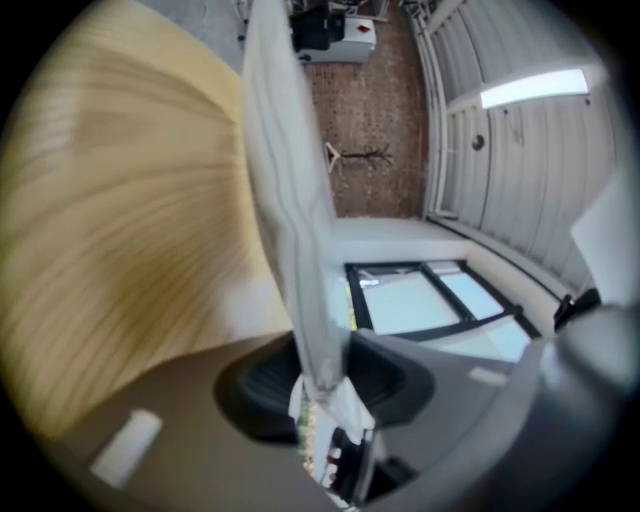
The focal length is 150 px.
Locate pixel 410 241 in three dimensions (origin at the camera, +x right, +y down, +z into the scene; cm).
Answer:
(95.8, -15.8, 147.5)

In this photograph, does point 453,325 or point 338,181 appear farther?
point 338,181

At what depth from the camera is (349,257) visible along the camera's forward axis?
5.152 feet

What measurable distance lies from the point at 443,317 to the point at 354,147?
8.162 ft

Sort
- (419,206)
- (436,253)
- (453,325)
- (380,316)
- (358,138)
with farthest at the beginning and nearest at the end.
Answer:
1. (419,206)
2. (358,138)
3. (436,253)
4. (380,316)
5. (453,325)

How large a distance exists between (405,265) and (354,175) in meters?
1.599

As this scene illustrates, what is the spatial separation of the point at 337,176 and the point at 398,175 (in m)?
1.030

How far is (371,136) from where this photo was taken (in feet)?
6.296

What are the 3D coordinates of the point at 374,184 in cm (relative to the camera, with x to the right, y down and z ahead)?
(87.3, -118.1, 225.8)

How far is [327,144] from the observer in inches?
69.23

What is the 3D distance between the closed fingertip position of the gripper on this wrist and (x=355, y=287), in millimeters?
1266

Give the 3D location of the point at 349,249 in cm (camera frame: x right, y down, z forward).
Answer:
(29.0, -6.9, 152.8)

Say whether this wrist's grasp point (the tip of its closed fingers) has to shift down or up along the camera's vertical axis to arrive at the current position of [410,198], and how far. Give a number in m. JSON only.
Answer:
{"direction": "up", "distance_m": 1.069}

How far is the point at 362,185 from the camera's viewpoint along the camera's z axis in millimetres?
2273

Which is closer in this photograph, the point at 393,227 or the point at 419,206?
the point at 393,227

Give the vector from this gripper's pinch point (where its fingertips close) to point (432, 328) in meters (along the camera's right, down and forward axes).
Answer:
(0.719, 0.421, 0.687)

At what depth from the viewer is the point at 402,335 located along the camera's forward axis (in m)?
0.788

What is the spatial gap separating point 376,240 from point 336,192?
4.146 ft

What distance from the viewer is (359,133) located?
1.909 meters

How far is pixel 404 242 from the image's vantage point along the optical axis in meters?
1.477

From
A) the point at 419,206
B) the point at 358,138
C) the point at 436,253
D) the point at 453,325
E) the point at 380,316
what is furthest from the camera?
the point at 419,206

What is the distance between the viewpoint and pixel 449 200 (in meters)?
2.038

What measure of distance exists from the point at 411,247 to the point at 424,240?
0.574ft

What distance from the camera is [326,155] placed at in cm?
183.2

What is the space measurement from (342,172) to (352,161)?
0.237 meters
